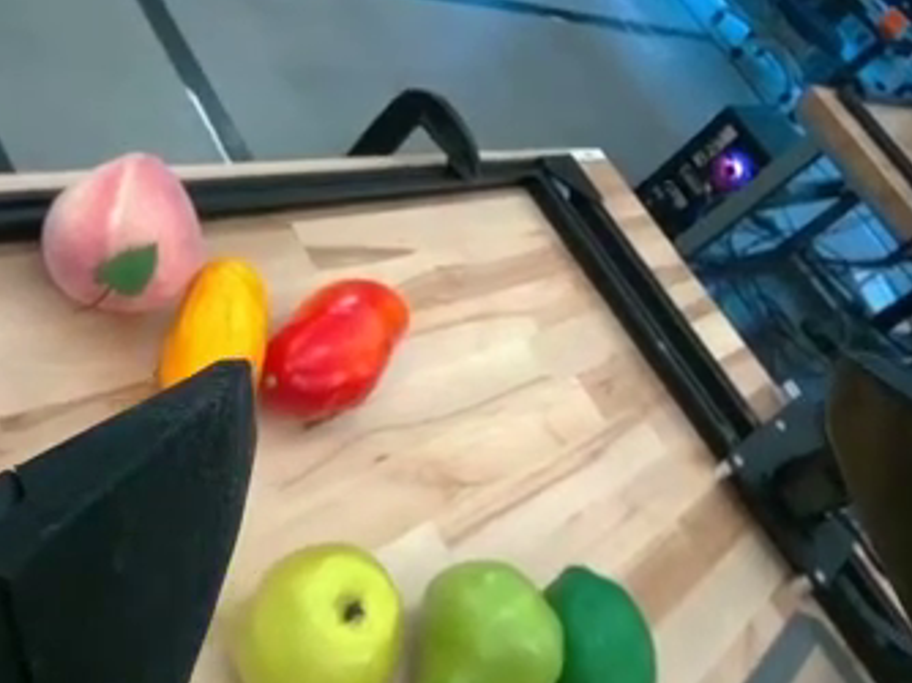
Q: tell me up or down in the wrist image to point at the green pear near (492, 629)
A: down
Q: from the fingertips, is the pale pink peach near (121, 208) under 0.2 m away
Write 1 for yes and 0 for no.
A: 0
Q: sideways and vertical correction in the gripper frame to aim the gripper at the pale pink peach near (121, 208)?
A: left 0.180 m; down 0.077 m
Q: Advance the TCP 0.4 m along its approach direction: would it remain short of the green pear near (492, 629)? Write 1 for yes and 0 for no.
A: 0
